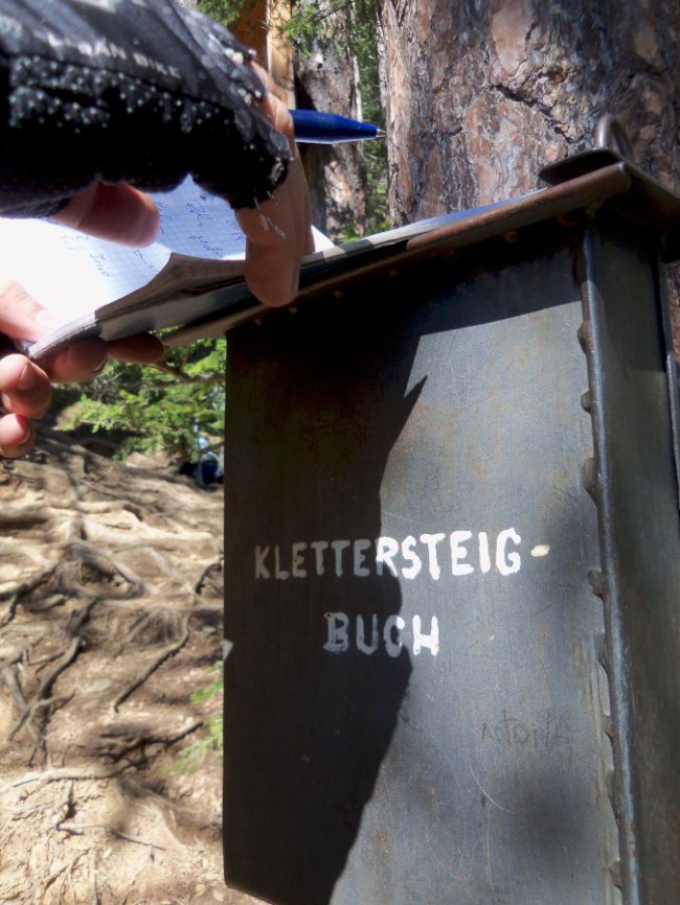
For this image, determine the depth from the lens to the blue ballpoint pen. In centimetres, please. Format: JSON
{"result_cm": 62}
